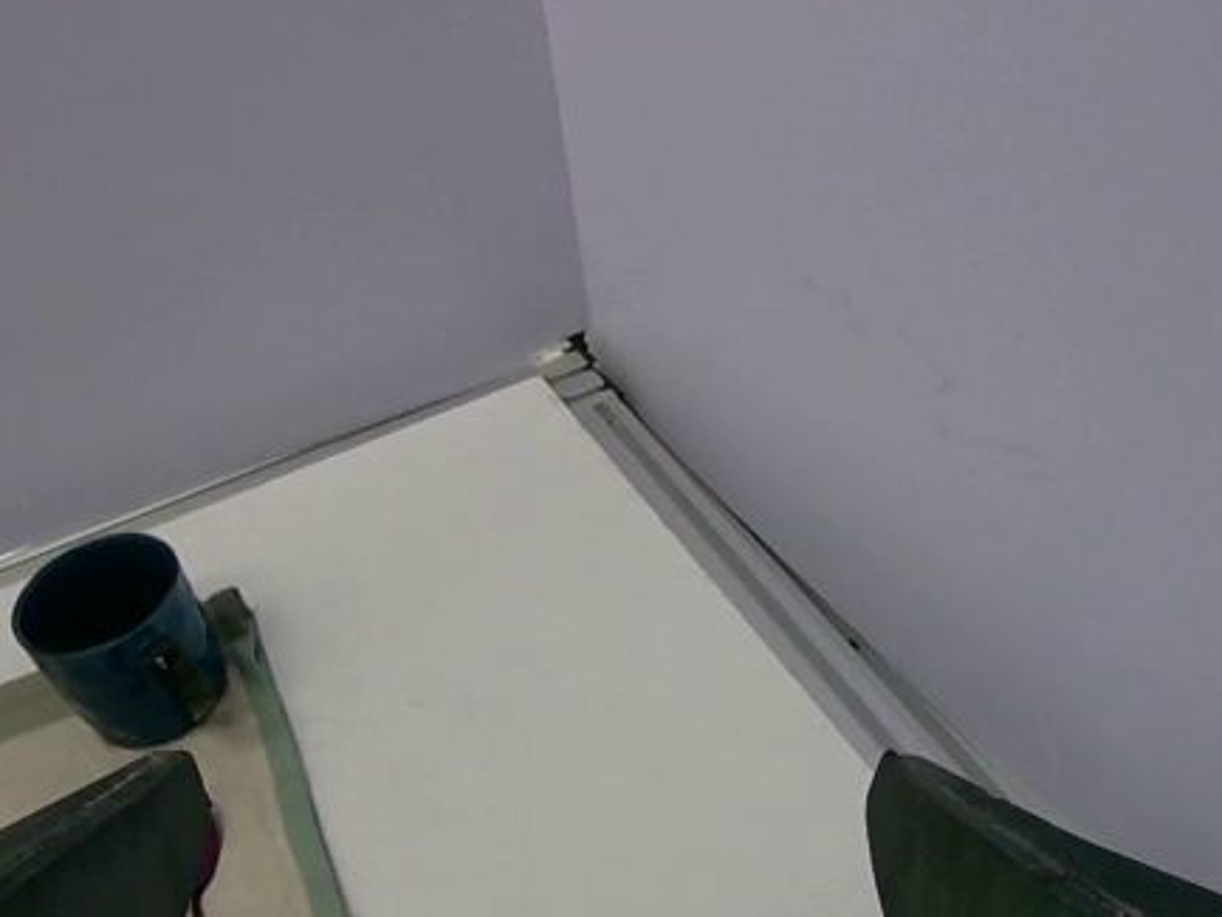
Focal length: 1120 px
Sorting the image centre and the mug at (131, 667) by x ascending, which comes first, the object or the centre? The object.
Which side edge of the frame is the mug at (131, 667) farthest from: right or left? Right.
